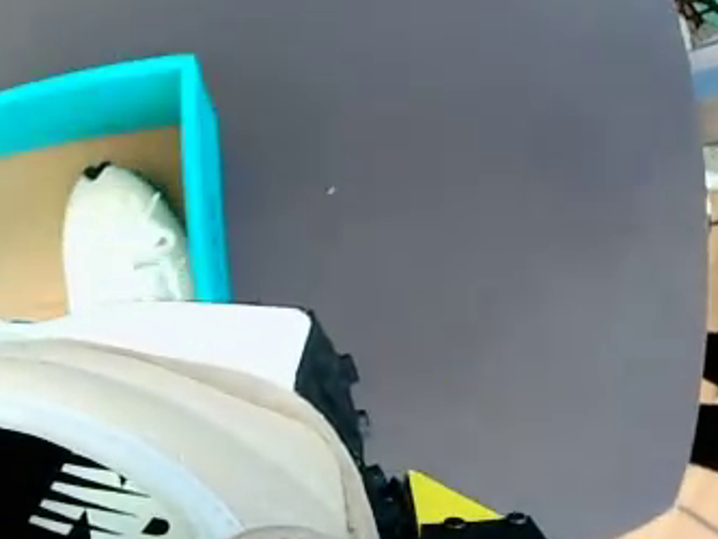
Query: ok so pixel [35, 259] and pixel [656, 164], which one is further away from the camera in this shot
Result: pixel [656, 164]
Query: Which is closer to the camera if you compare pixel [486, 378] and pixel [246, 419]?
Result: pixel [246, 419]
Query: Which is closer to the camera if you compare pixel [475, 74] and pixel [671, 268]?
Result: pixel [475, 74]
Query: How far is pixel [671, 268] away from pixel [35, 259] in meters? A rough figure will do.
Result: 0.73
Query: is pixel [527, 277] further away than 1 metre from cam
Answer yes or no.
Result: No
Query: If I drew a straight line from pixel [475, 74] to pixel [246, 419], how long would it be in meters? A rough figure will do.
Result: 0.44
